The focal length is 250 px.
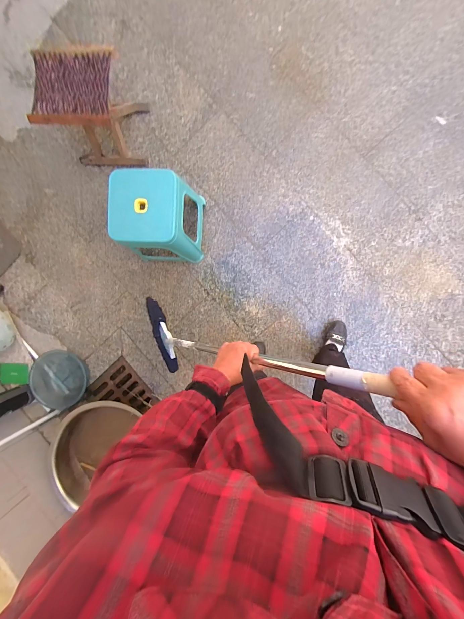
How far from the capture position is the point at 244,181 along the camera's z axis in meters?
1.162

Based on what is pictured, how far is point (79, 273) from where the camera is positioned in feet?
4.181

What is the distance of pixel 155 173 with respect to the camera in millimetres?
878

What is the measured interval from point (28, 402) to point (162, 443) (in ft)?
4.136

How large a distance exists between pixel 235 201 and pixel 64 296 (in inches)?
38.16

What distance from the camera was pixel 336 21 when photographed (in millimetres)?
1080

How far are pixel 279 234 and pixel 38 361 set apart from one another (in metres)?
1.304

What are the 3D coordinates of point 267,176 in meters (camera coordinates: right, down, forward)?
(0.162, -0.606, 1.154)

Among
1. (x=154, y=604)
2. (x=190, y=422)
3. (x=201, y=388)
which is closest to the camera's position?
(x=154, y=604)

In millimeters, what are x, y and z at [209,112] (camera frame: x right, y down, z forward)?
(-106, -909, 1167)

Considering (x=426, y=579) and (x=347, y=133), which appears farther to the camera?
(x=347, y=133)

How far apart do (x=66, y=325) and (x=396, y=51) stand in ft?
6.312

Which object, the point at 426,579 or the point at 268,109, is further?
the point at 268,109

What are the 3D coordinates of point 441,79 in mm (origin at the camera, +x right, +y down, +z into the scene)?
(865, -951, 1045)

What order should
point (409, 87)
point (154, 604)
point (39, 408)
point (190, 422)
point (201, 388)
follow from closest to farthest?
point (154, 604), point (190, 422), point (201, 388), point (409, 87), point (39, 408)

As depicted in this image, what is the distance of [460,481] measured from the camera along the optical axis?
0.697 ft

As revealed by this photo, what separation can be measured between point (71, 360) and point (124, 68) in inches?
57.23

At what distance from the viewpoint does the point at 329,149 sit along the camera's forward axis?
111.5cm

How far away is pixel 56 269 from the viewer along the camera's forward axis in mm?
1274

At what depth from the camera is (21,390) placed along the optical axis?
1162 millimetres

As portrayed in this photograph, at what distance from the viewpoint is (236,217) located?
3.862 feet

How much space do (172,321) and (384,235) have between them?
3.464 ft

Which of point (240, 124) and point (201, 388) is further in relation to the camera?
point (240, 124)
